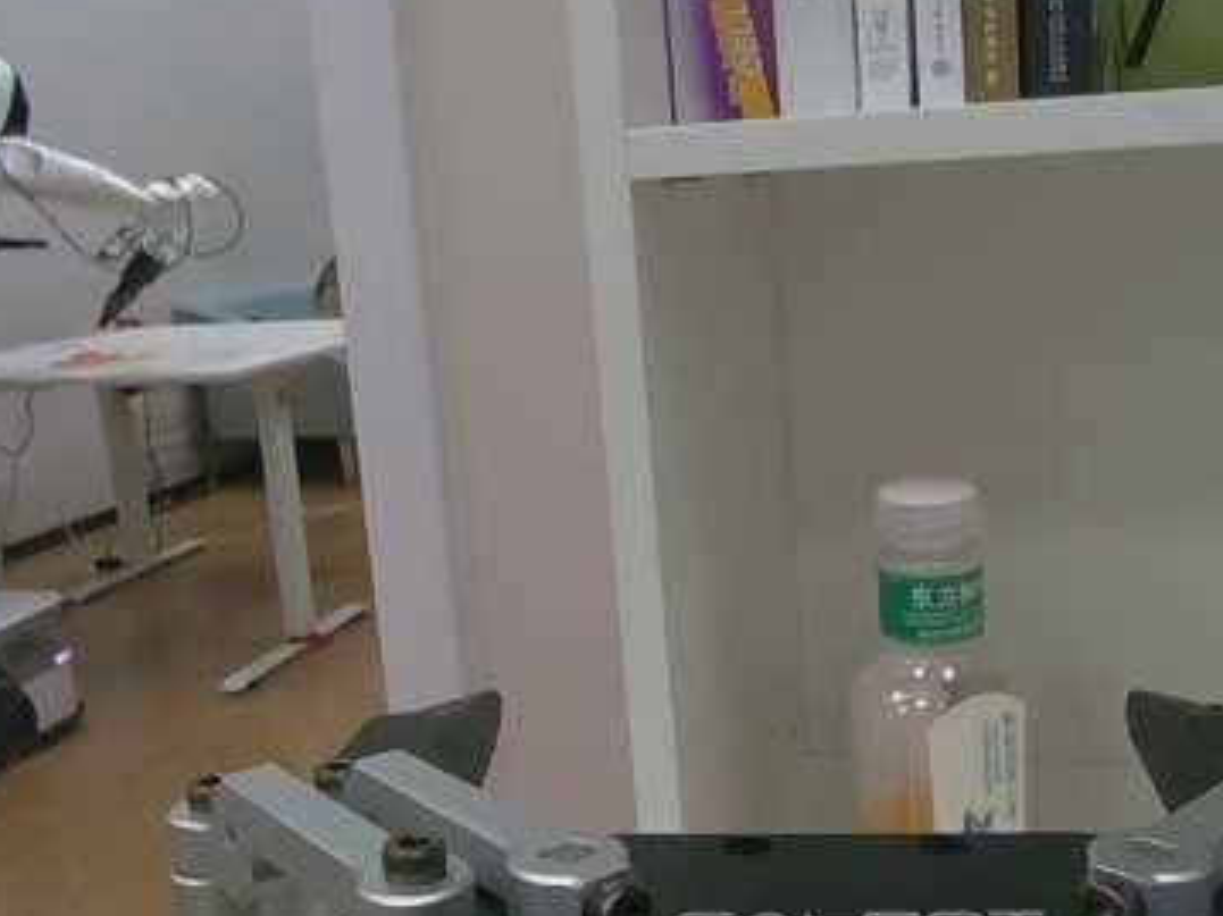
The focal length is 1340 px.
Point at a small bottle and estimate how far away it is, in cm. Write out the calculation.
Position in the image: (928, 519)
Opposite edges: (882, 651), (976, 662)
Size in the image = sqrt((976 - 882)^2 + (662 - 651)^2) = 95 px
True size ≈ 3.7 cm
Depth = focal length * true size / size in the image = 1340 * 3.7 / 95 = 52.2 cm
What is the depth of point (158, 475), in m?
4.914
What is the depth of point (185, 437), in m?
5.075
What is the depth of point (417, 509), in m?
0.798
